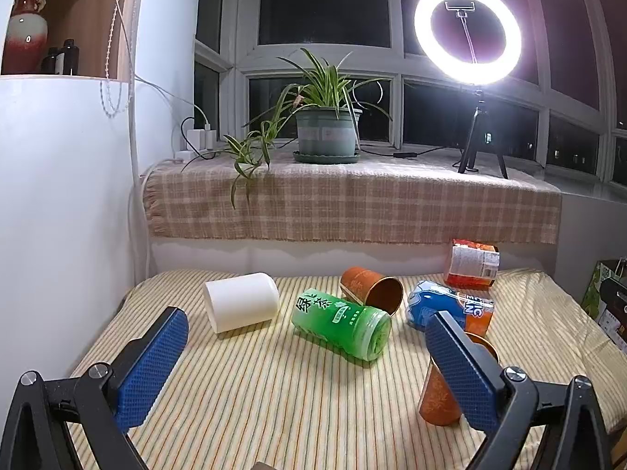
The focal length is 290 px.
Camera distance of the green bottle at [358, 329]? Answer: 30.7 centimetres
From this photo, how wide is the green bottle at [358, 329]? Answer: 5.6 centimetres
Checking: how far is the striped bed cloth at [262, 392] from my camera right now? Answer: 28.0 centimetres
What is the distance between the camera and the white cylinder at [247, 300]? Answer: 36.9 centimetres
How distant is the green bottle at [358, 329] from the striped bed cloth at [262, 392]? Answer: 13.0 centimetres
